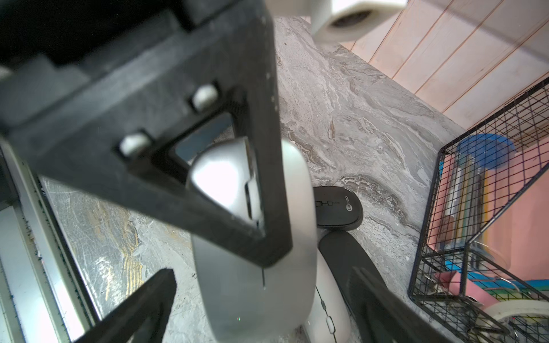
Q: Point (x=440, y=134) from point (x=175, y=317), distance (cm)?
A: Best guess: 58.0 cm.
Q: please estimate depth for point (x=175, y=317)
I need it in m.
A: I'd estimate 0.210 m.
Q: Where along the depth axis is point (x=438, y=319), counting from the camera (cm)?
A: It's roughly 24.1 cm from the lens.
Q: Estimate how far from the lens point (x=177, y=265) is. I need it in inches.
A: 9.2 in.
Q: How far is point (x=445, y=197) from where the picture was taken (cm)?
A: The camera is 31.8 cm from point (x=445, y=197).
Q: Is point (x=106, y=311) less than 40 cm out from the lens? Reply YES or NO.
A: YES
